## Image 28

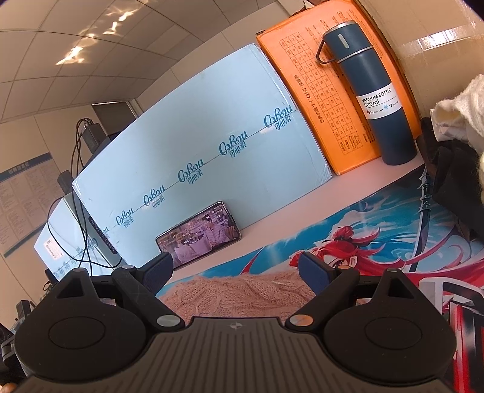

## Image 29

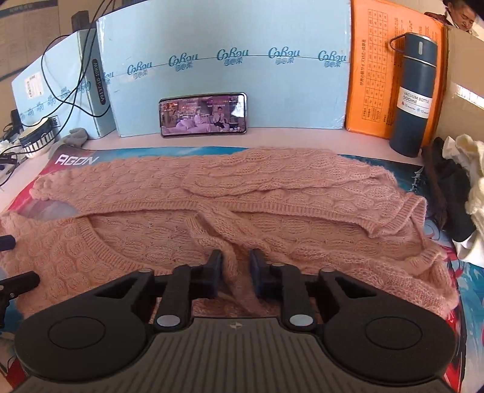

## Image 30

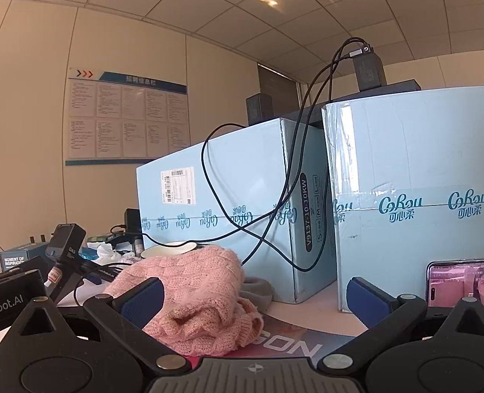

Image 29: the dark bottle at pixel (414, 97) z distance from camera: 25.4 centimeters
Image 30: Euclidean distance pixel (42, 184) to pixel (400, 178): 207.1 centimeters
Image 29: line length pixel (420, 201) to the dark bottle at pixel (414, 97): 22.1 centimeters
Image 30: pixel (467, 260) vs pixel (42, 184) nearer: pixel (467, 260)
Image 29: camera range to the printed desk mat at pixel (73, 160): 37.7 centimeters
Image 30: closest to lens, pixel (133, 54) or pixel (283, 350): pixel (283, 350)
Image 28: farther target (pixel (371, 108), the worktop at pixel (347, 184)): the worktop at pixel (347, 184)
